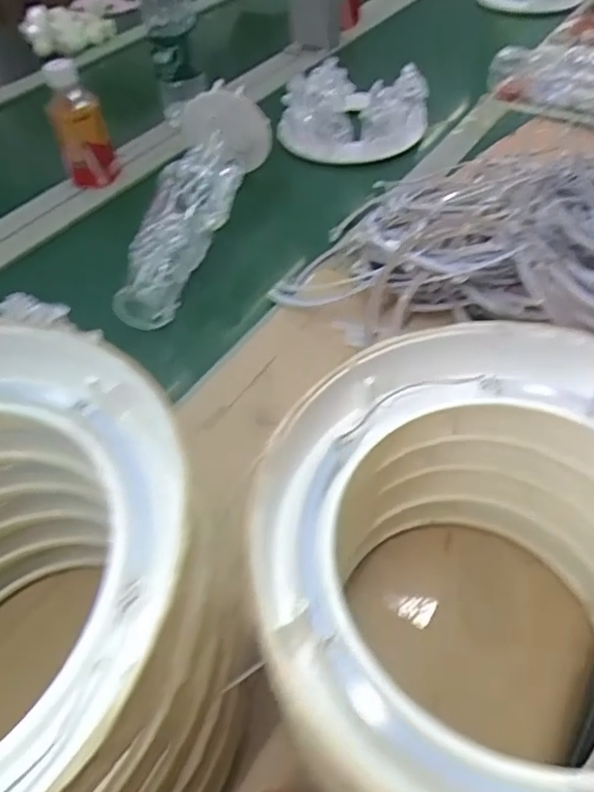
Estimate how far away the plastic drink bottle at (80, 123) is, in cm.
69.1
